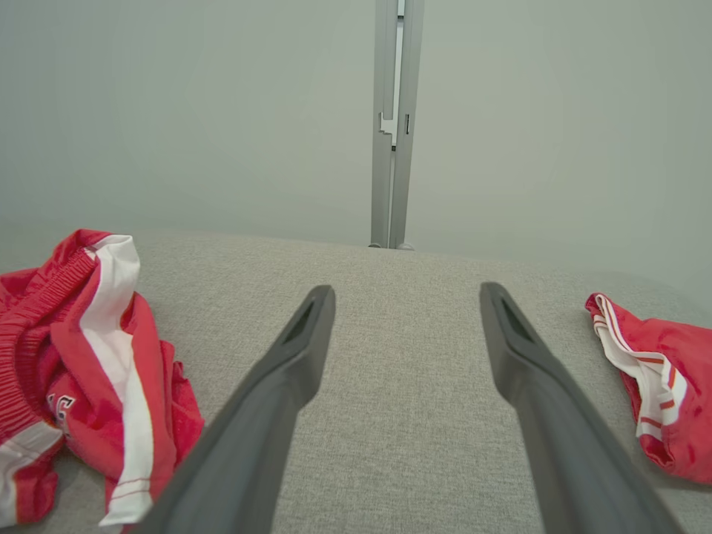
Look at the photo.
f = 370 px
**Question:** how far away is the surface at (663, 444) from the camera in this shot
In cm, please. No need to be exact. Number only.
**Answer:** 19

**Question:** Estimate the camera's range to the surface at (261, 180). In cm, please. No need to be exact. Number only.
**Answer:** 78

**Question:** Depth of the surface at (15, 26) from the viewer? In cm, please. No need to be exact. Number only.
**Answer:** 73

